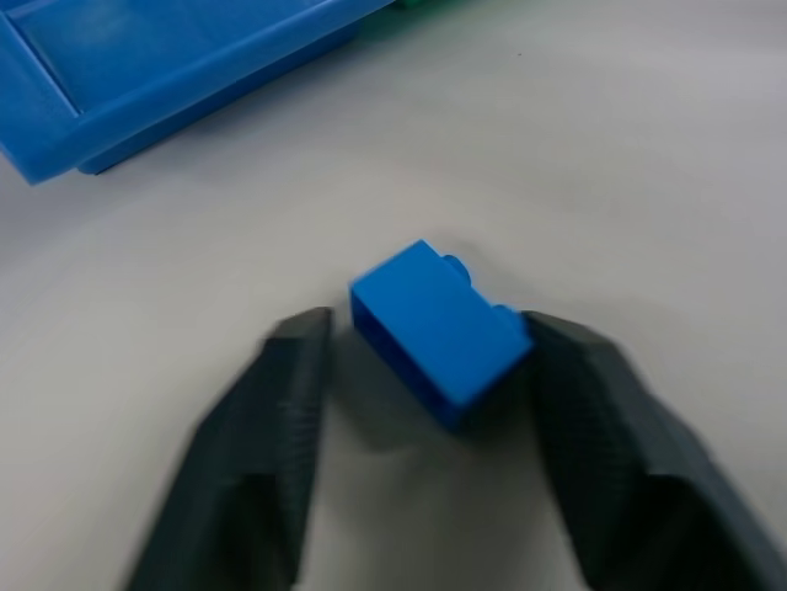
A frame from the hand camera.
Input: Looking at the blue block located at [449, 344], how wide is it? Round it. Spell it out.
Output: two centimetres
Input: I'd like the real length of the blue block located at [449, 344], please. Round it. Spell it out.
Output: three centimetres
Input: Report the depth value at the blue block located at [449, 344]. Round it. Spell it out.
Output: nine centimetres
